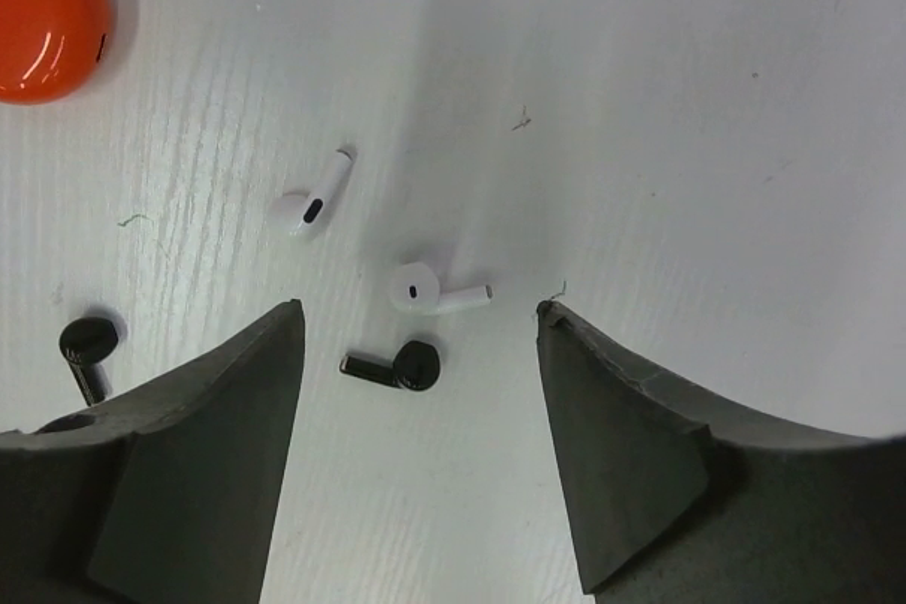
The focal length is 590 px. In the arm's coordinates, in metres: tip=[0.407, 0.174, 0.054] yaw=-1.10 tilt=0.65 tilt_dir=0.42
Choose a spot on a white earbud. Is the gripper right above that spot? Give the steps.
White earbud: at (416, 293)
Spot straight below the gripper: (416, 274)
Offset right in the picture ~ 0.000 m
Offset up in the picture ~ -0.005 m
Picture right, in the arm's axes = (cos(yaw), sin(yaw)) = (cos(-1.10), sin(-1.10)) = (0.454, -0.891)
Picture up, in the arm's axes = (-sin(yaw), cos(yaw)) = (0.891, 0.454)
Move = offset right * picture right + offset up * picture up = 0.000 * (0.454, -0.891) + (-0.005) * (0.891, 0.454) = (-0.004, -0.002) m
Goal = tip + move = (0.407, 0.174) + (-0.004, -0.002) = (0.403, 0.172) m
Length of the move = sqrt((-0.004)**2 + (-0.002)**2) = 0.004 m
Lined up (within 0.02 m)? 0.004 < 0.02, so yes
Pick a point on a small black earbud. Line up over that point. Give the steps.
Small black earbud: at (416, 368)
Spot straight below the gripper: (416, 274)
Offset right in the picture ~ 0.000 m
Offset up in the picture ~ -0.031 m
Picture right, in the arm's axes = (cos(yaw), sin(yaw)) = (cos(-1.10), sin(-1.10)) = (0.454, -0.891)
Picture up, in the arm's axes = (-sin(yaw), cos(yaw)) = (0.891, 0.454)
Move = offset right * picture right + offset up * picture up = 0.000 * (0.454, -0.891) + (-0.031) * (0.891, 0.454) = (-0.028, -0.014) m
Goal = tip + move = (0.407, 0.174) + (-0.028, -0.014) = (0.379, 0.160) m
Length of the move = sqrt((-0.028)**2 + (-0.014)**2) = 0.031 m
Lined up already (within 0.02 m)? 0.031 >= 0.02, so no
